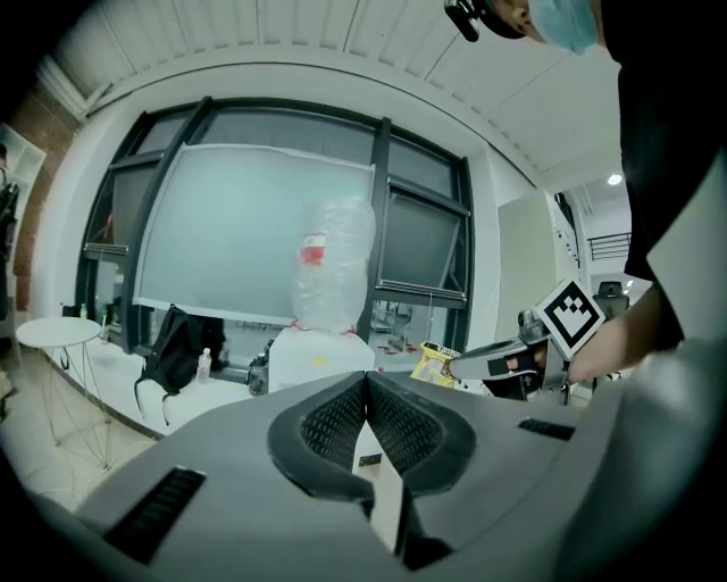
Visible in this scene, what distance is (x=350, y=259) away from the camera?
1.727 feet

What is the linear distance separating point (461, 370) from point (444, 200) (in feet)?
5.142

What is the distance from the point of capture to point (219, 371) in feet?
2.824

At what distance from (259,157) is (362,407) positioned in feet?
5.247

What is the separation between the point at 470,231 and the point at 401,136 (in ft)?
3.854

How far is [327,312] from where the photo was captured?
0.482 m

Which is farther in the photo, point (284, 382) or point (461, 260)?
point (461, 260)

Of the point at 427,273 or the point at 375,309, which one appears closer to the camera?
the point at 375,309

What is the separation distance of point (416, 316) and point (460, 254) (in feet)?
2.426

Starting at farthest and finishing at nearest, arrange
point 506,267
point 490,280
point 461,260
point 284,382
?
point 461,260
point 490,280
point 506,267
point 284,382

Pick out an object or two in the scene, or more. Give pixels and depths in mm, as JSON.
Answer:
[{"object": "packet", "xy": [434, 362], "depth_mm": 233}, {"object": "dispenser", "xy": [318, 355], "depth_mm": 457}]

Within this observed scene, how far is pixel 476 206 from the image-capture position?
141.7 cm

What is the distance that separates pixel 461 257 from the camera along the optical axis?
4.889 ft

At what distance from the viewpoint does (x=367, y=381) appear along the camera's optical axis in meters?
0.104

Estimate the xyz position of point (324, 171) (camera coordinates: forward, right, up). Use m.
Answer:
(1.134, -0.304, 0.897)

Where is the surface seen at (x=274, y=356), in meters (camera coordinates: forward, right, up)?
(0.424, -0.248, -0.186)

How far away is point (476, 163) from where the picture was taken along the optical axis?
1389mm

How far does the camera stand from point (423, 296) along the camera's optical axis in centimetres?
127.3
